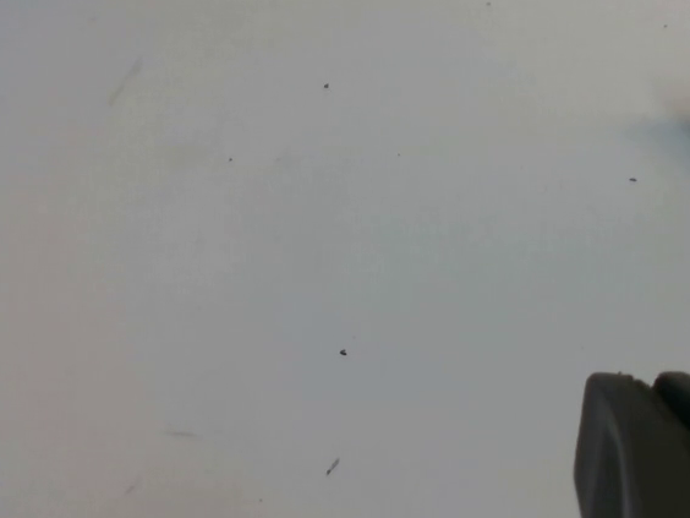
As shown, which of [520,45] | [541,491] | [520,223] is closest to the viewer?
[541,491]

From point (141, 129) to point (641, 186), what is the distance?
0.254 meters

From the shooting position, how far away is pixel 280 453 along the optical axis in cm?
23.8

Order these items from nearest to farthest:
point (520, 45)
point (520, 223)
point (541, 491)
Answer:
point (541, 491)
point (520, 223)
point (520, 45)

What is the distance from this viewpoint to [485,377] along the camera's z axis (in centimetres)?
24.9

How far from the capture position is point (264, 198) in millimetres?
343

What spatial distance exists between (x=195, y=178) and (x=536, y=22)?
218 millimetres

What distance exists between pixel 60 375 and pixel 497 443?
0.528 ft

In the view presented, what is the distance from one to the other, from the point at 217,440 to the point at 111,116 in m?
0.236

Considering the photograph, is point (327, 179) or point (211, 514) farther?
point (327, 179)

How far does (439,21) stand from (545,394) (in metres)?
0.279

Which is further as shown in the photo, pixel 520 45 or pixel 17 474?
pixel 520 45

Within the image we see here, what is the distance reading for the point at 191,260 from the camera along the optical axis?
318 millimetres

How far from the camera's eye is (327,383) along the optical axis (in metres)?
0.256

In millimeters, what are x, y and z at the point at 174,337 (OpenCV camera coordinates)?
(-65, 30, 284)

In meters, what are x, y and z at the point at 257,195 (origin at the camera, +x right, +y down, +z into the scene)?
(-0.041, -0.030, 0.346)

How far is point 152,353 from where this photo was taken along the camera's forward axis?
0.916 ft

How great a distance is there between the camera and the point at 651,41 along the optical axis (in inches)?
15.66

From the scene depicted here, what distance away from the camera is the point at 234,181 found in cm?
35.7

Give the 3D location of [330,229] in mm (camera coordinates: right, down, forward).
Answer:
(-6, -13, 320)

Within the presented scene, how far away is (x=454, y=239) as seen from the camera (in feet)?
0.995

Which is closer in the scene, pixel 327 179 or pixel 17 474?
pixel 17 474

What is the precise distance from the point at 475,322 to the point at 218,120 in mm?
200
